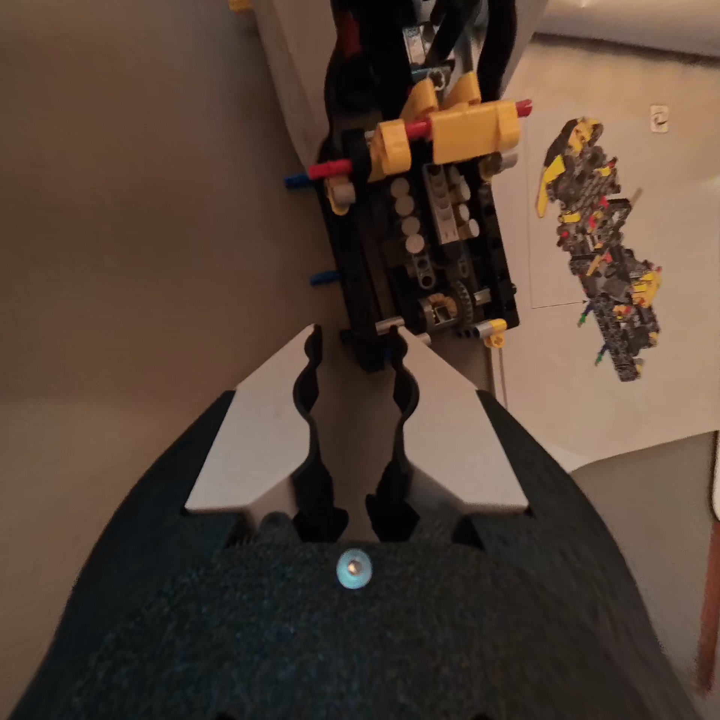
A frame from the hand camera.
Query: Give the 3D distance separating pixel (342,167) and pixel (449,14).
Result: In the real scene, pixel (342,167) and pixel (449,14) are separated by 9.2 cm, point to point.
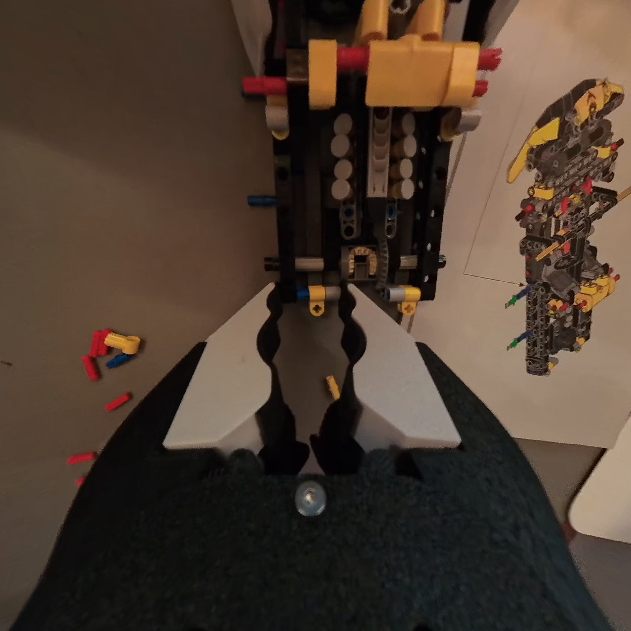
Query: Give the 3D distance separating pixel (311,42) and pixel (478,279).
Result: In the real scene, pixel (311,42) and pixel (478,279) are separated by 14.4 cm, point to point.
